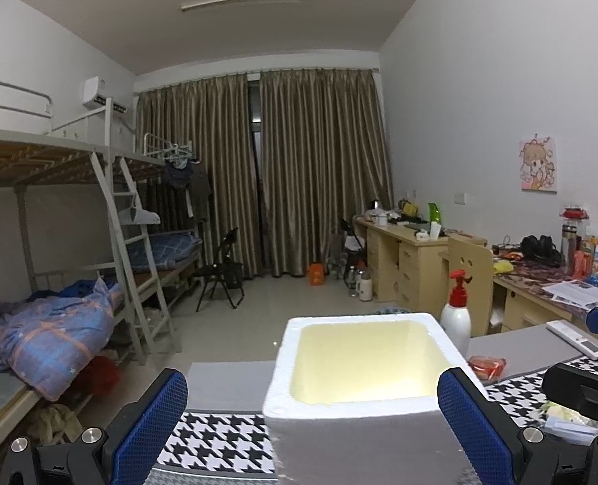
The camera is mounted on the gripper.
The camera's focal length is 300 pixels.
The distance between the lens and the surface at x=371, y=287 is 2.85 metres.
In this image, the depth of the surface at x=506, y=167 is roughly 1.54 metres.
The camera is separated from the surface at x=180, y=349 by 2.05 metres.
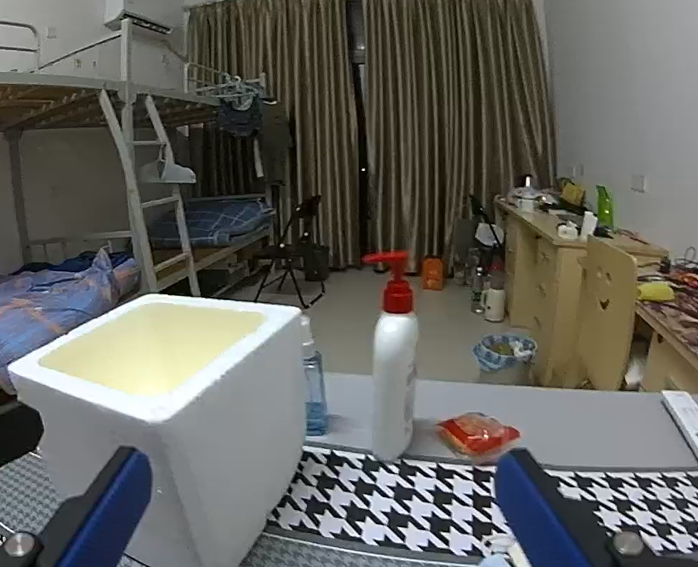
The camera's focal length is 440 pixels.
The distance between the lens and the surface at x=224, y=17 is 3.56 metres.
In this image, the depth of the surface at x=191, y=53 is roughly 3.71 metres.
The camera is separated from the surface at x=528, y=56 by 3.18 metres.
